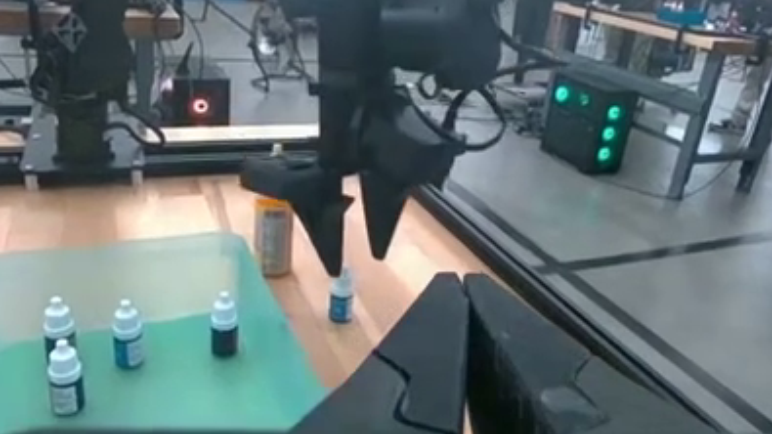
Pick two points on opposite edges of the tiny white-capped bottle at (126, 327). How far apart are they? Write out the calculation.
Actual size: about 4.8 cm
Edges: (125, 299), (129, 368)
Size in pixels = sqrt((129 - 125)^2 + (368 - 299)^2) = 69 px
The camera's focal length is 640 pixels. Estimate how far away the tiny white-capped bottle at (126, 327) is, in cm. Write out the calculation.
Distance from the camera = focal length * actual size / size in pixels = 640 * 4.8 / 69 = 44.5 cm
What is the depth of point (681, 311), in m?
2.270
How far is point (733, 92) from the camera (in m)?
3.680
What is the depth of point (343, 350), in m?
0.491
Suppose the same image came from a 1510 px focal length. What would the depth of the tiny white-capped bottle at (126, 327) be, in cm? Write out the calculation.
Distance from the camera = focal length * actual size / size in pixels = 1510 * 4.8 / 69 = 105.0 cm
